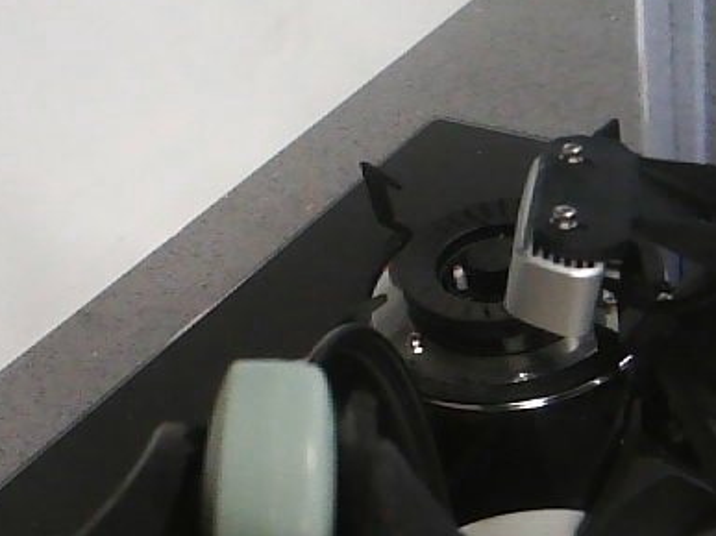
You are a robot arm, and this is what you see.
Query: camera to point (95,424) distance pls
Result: Close to 54.8 cm.
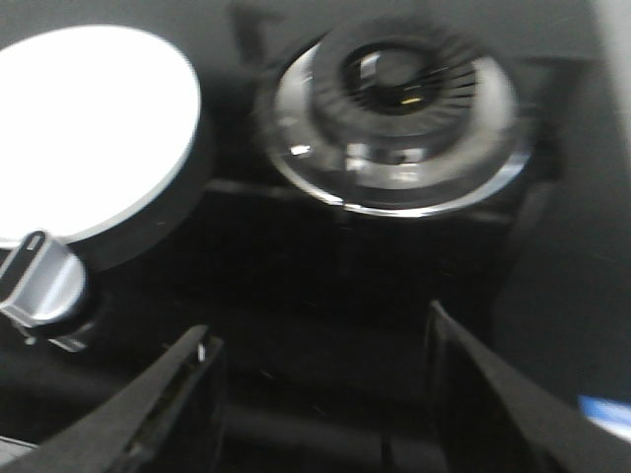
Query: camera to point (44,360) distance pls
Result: Close to 25.5 cm.
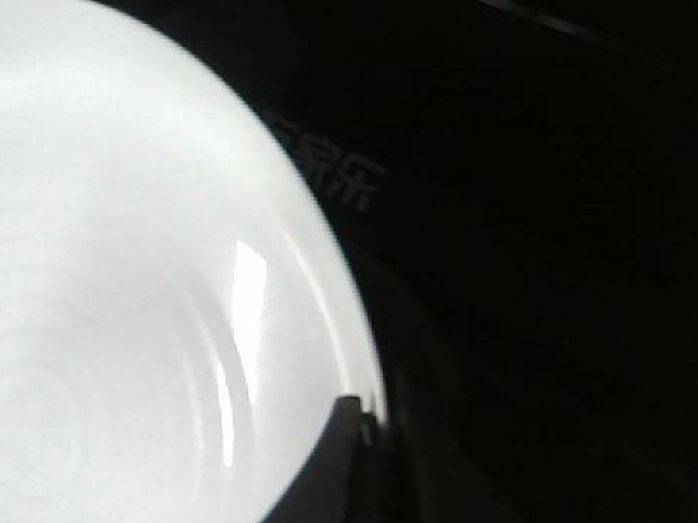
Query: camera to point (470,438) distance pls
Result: Close to 18.0 cm.
